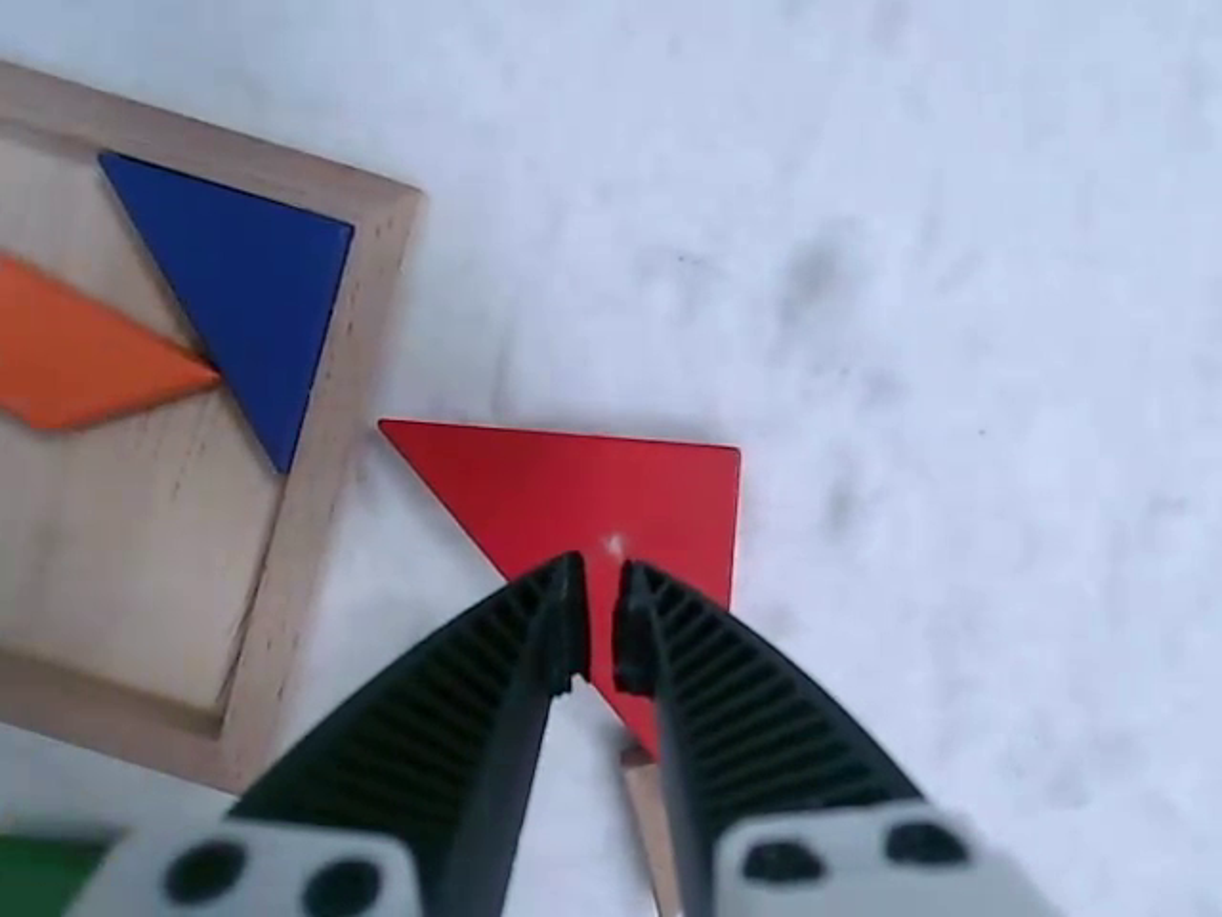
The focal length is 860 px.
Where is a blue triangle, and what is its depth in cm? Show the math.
Pixel: (243, 279)
Opposite edges: (186, 317), (349, 226)
Size in the image = sqrt((349 - 186)^2 + (317 - 226)^2) = 187 px
True size: about 3.4 cm
Depth = focal length * true size / size in the image = 860 * 3.4 / 187 = 15.6 cm
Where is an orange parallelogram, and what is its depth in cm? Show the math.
Pixel: (75, 352)
Opposite edges: (51, 431), (113, 309)
Size in the image = sqrt((113 - 51)^2 + (431 - 309)^2) = 137 px
True size: about 2.6 cm
Depth = focal length * true size / size in the image = 860 * 2.6 / 137 = 16.3 cm
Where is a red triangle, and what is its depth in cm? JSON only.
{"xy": [583, 490], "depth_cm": 16.2}
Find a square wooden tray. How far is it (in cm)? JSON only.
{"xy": [314, 556], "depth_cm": 16.1}
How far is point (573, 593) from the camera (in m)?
0.125
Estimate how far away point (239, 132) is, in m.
0.161
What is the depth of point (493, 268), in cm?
16.5
